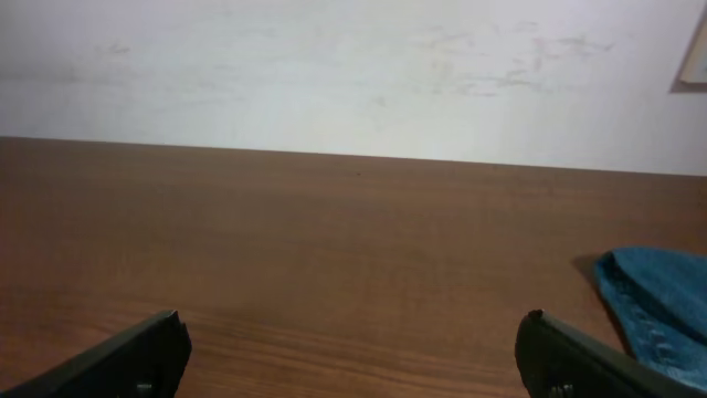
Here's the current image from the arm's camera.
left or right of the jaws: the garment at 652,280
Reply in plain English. For alignment with the garment, the direction of travel is right.
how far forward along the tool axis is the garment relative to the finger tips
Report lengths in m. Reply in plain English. To be level with the garment, the gripper must still advance 0.185 m.
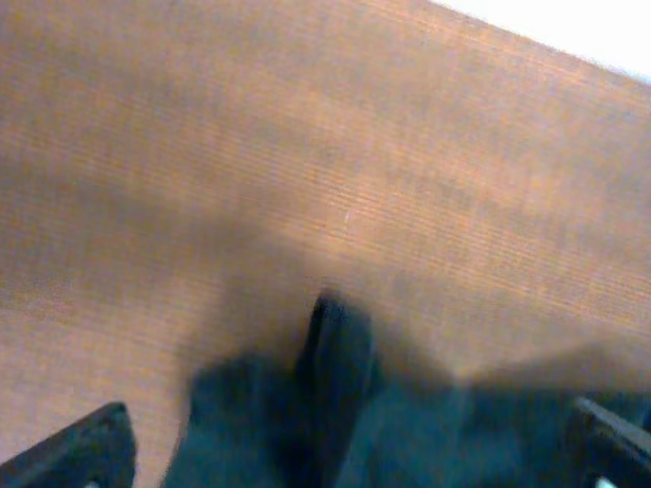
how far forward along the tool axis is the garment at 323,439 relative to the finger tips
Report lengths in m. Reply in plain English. To be level with the garment, the gripper must still advance 0.050 m.
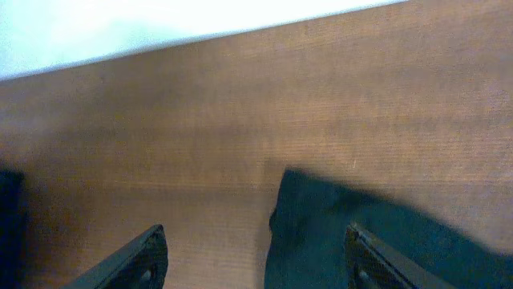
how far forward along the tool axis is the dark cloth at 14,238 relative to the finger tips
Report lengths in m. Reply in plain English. To be level with the dark cloth at 14,238, the gripper must still advance 0.103 m.
